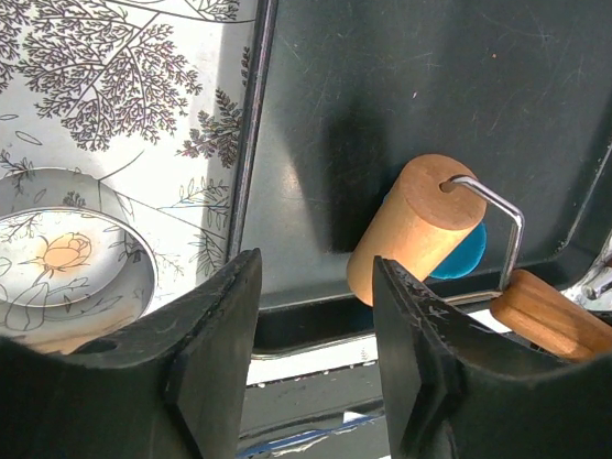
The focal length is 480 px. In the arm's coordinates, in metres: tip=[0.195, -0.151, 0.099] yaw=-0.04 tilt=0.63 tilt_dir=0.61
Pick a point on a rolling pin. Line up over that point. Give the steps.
Rolling pin: at (427, 217)
Spot straight below the gripper: (220, 165)
Offset right in the picture ≈ 0.081 m
Offset up in the picture ≈ -0.025 m
Picture right, in the arm's axes = (cos(yaw), sin(yaw)) = (cos(-0.04), sin(-0.04)) = (0.999, -0.040)
Picture up, in the arm's axes = (-sin(yaw), cos(yaw)) = (0.040, 0.999)
Move = offset right × picture right + offset up × picture up = 0.081 × (0.999, -0.040) + (-0.025) × (0.040, 0.999) = (0.080, -0.028) m
Target = tip + move = (0.195, -0.151) + (0.080, -0.028) = (0.275, -0.179) m
Distance to move = √(0.080² + (-0.028)²) = 0.085 m
Already lined up (within 0.02 m)? 0.085 ≥ 0.02, so no
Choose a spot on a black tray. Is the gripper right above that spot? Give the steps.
Black tray: at (492, 52)
Spot straight below the gripper: (220, 165)
Offset right in the picture ≈ 0.165 m
Offset up in the picture ≈ 0.036 m
Picture right, in the arm's axes = (cos(yaw), sin(yaw)) = (cos(-0.04), sin(-0.04)) = (0.999, -0.040)
Picture up, in the arm's axes = (-sin(yaw), cos(yaw)) = (0.040, 0.999)
Move = offset right × picture right + offset up × picture up = 0.165 × (0.999, -0.040) + 0.036 × (0.040, 0.999) = (0.166, 0.029) m
Target = tip + move = (0.195, -0.151) + (0.166, 0.029) = (0.361, -0.122) m
Distance to move = √(0.166² + 0.029²) = 0.169 m
Lined up (within 0.02 m)? 0.169 ≥ 0.02, so no
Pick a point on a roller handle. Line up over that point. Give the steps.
Roller handle: at (531, 307)
Spot straight below the gripper: (220, 165)
Offset right in the picture ≈ 0.113 m
Offset up in the picture ≈ -0.061 m
Picture right, in the arm's axes = (cos(yaw), sin(yaw)) = (cos(-0.04), sin(-0.04)) = (0.999, -0.040)
Picture up, in the arm's axes = (-sin(yaw), cos(yaw)) = (0.040, 0.999)
Move = offset right × picture right + offset up × picture up = 0.113 × (0.999, -0.040) + (-0.061) × (0.040, 0.999) = (0.110, -0.065) m
Target = tip + move = (0.195, -0.151) + (0.110, -0.065) = (0.305, -0.216) m
Distance to move = √(0.110² + (-0.065)²) = 0.128 m
Already lined up (within 0.02 m)? 0.128 ≥ 0.02, so no
